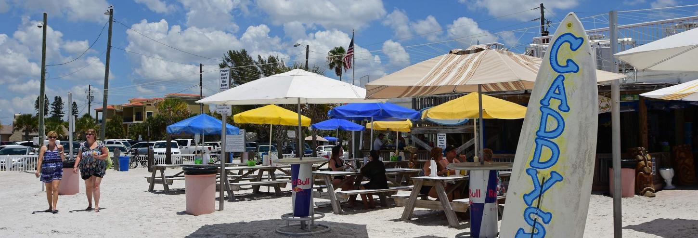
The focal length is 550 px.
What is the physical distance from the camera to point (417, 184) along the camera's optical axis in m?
8.12

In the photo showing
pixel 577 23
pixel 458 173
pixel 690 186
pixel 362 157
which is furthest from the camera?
pixel 362 157

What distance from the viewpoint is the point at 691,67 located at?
243 inches

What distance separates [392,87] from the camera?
6.46 m

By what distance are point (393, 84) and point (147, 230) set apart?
4.18 meters

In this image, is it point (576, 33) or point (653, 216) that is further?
point (653, 216)

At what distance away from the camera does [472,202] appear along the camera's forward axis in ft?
20.2

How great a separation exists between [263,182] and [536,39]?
1052 centimetres

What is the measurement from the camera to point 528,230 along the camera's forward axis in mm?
3852

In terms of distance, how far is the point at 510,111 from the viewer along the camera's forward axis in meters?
10.2

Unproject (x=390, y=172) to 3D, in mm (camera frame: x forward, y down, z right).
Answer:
(10523, 1022, 784)

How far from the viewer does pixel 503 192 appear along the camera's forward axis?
8.31 metres

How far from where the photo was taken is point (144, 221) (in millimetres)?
8445

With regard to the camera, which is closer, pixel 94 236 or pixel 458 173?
pixel 94 236

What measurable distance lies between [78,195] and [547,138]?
10969 mm

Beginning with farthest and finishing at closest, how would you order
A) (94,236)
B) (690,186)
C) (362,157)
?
(362,157), (690,186), (94,236)

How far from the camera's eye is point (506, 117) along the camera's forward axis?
10.1 meters

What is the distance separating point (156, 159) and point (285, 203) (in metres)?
17.6

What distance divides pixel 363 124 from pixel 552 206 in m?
19.0

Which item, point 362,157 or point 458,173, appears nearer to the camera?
point 458,173

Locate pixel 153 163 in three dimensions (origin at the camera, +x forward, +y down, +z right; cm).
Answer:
(2291, 185, -811)

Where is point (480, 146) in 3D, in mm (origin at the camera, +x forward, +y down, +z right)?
(6320, 316, 1500)

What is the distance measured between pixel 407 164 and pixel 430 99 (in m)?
4.22
